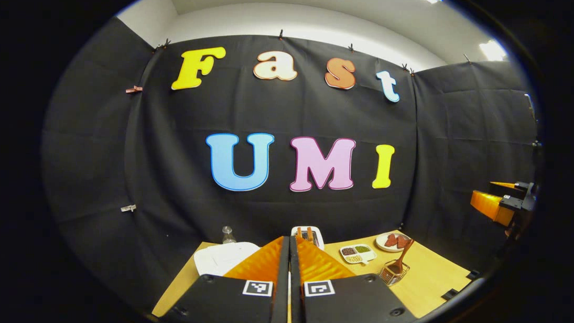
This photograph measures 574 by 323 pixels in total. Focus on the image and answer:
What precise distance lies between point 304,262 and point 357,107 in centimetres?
96.9

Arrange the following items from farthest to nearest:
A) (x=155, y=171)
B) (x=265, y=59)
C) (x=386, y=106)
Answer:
(x=386, y=106), (x=265, y=59), (x=155, y=171)

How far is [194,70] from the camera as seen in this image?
693mm

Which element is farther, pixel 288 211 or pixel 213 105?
pixel 288 211

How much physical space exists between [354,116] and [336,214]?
2.086 ft

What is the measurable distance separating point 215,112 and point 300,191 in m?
0.629

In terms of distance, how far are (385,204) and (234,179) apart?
93.4 centimetres

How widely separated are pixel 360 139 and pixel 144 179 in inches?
48.38

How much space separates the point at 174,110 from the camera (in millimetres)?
700

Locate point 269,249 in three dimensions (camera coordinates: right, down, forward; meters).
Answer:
(-0.013, 0.076, 0.112)

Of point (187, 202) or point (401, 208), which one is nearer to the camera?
point (187, 202)

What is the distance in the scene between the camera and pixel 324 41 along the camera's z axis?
82.1 centimetres

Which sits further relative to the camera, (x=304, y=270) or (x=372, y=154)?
(x=372, y=154)

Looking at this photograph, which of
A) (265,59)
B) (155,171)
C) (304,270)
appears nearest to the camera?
(304,270)

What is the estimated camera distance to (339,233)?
886 millimetres

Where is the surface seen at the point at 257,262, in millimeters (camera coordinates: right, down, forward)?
(-19, 75, 91)

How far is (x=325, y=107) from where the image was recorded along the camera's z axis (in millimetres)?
840

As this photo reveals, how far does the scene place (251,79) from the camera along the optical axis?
77.6 centimetres

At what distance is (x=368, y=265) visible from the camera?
54.4 cm

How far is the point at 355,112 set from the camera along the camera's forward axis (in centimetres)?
86.3

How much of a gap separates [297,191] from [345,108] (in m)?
0.580

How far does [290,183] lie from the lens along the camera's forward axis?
2.749ft

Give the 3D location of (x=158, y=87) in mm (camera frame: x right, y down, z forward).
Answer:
(-737, -477, 659)
